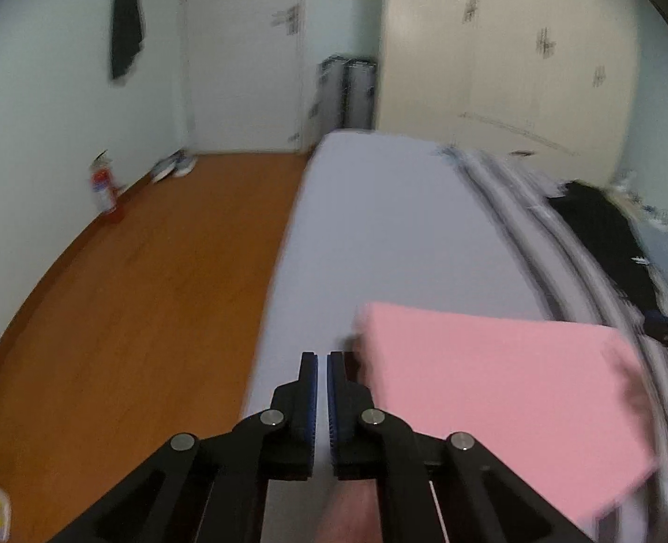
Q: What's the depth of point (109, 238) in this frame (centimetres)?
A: It's 108.7 centimetres away.
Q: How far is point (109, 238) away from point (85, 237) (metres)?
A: It comes to 0.153 metres.
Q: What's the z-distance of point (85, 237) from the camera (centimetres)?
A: I'd say 102.9 centimetres.
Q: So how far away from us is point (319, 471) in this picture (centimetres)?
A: Estimated at 14.0 centimetres.
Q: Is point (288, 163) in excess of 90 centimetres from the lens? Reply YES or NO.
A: YES
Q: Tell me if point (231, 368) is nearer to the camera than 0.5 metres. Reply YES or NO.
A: NO
